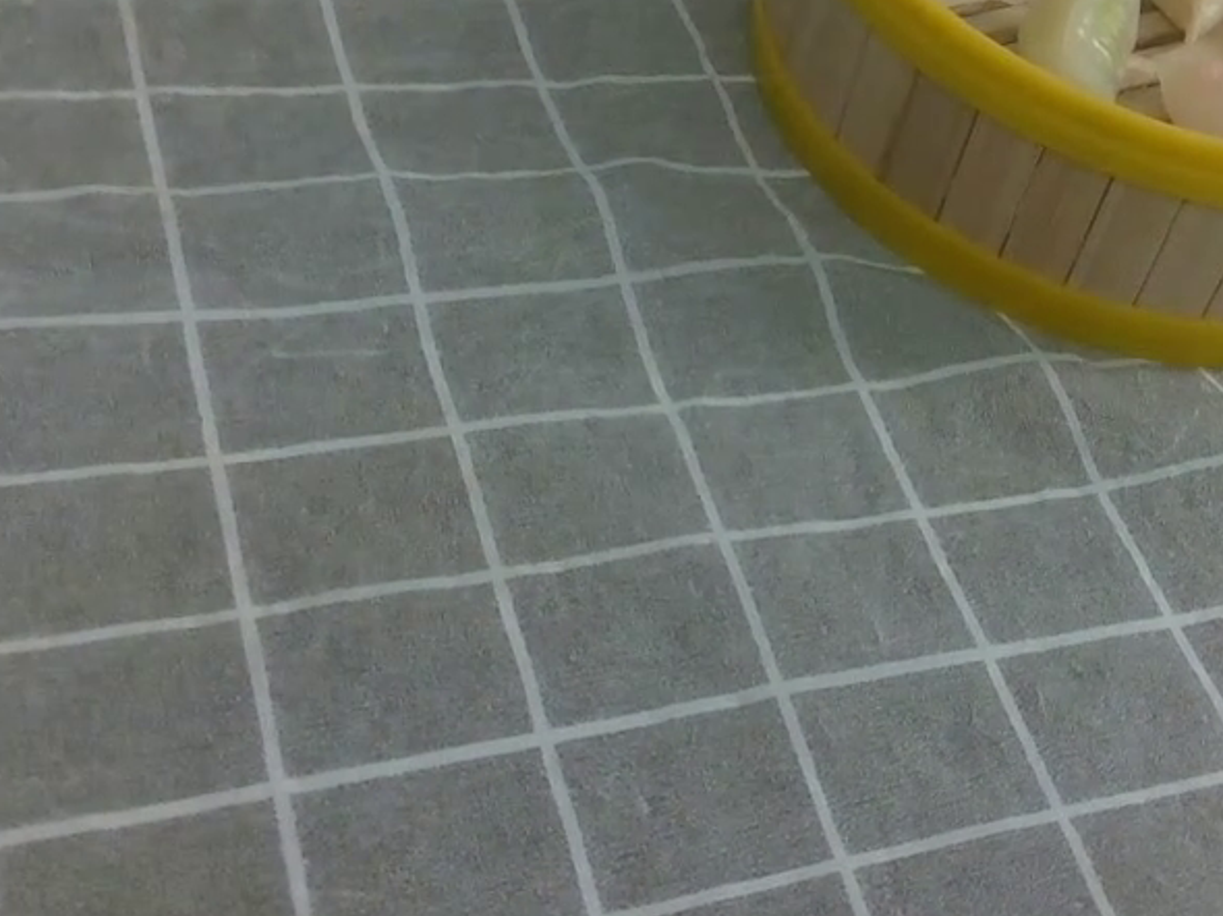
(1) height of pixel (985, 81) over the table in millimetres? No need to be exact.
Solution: 70 millimetres
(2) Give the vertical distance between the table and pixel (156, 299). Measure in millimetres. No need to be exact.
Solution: 0 millimetres
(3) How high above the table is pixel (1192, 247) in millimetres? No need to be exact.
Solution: 47 millimetres
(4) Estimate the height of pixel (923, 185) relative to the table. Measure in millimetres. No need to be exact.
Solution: 33 millimetres
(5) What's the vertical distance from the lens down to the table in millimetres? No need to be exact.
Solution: 309 millimetres
